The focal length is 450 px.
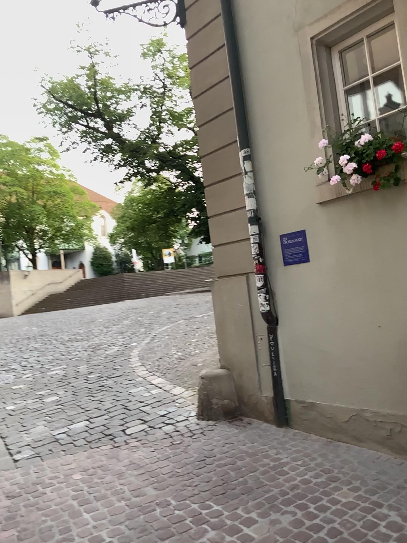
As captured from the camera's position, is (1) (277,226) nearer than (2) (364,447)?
No

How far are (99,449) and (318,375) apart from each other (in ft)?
6.46

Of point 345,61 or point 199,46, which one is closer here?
point 345,61

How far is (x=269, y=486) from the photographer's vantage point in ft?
9.91

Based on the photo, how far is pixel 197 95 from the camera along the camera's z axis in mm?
4754

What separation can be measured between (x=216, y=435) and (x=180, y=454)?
469mm

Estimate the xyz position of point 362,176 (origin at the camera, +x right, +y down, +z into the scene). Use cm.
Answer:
(115, -68, 328)

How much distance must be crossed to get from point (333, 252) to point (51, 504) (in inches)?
108

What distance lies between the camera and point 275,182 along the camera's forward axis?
403cm

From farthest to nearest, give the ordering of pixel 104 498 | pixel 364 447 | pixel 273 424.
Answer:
pixel 273 424
pixel 364 447
pixel 104 498

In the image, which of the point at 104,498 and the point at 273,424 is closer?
the point at 104,498

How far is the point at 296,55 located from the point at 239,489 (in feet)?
11.1

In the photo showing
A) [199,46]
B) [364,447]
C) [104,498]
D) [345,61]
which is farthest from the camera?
[199,46]

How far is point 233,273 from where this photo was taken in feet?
14.6

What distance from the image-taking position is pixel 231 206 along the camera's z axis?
4.39m

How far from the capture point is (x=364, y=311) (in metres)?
3.43

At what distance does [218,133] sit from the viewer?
4.45 metres

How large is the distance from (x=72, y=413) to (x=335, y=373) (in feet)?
9.34

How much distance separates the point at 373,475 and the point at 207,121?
3503 millimetres

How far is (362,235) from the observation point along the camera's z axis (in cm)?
340

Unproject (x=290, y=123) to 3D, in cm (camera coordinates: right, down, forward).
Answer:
(74, -126, 387)

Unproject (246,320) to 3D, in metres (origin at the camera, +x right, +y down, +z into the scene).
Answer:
(0.40, 0.49, 4.36)

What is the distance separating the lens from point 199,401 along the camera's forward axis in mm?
4488
